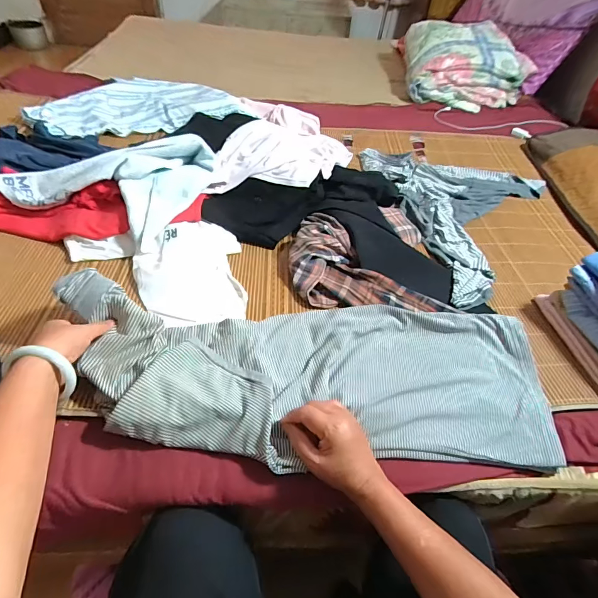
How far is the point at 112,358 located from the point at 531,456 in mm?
581

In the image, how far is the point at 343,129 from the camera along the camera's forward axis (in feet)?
3.954

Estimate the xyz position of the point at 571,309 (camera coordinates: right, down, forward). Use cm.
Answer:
(49.6, 1.9, 66.4)

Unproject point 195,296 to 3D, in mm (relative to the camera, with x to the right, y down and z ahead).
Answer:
(-173, -4, 630)

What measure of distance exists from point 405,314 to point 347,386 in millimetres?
184

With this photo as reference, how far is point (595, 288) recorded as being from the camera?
626 millimetres

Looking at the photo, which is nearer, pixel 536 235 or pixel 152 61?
pixel 536 235

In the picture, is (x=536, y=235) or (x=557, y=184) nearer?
(x=536, y=235)

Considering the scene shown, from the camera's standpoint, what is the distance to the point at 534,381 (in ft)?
1.895

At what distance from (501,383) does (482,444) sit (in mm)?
115

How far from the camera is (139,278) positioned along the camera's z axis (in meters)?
0.654

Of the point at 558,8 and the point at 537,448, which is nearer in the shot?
the point at 537,448

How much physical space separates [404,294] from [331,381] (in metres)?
0.257

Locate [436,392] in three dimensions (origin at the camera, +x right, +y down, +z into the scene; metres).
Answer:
(0.213, 0.145, 0.569)

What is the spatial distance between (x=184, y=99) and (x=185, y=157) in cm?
45.3

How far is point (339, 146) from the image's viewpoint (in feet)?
3.523

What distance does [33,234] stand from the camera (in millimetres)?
712

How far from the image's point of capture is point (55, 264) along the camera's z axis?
0.673 meters

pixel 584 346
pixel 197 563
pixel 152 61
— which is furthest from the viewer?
pixel 152 61

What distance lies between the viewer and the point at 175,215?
723mm

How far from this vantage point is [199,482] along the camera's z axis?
18.20 inches

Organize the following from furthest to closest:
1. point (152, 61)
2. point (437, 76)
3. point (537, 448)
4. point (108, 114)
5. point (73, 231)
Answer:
point (152, 61)
point (437, 76)
point (108, 114)
point (73, 231)
point (537, 448)

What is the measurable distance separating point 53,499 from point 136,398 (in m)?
0.142
